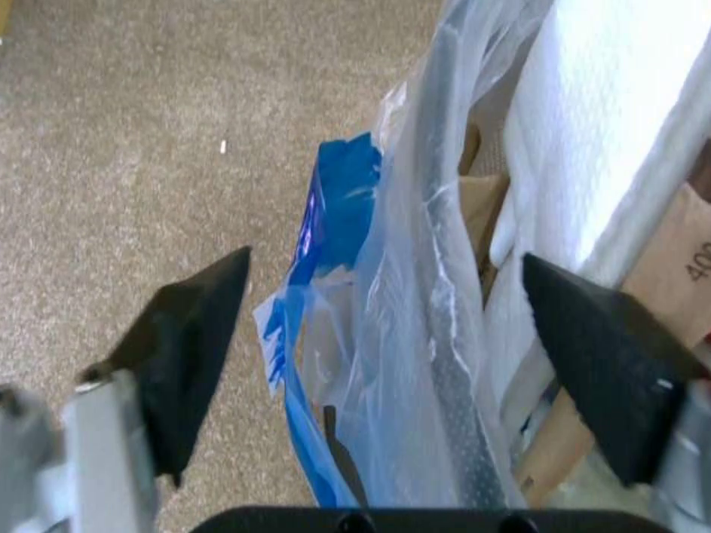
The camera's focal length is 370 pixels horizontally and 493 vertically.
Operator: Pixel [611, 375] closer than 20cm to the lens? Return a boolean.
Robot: true
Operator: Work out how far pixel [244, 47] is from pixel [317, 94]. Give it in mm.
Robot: 90mm
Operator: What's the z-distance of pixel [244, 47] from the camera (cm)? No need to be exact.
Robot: 41cm
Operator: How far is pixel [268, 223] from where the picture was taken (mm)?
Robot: 359mm
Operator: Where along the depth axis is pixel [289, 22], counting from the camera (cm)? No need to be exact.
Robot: 44cm
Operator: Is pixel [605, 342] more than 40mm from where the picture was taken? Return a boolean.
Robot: true
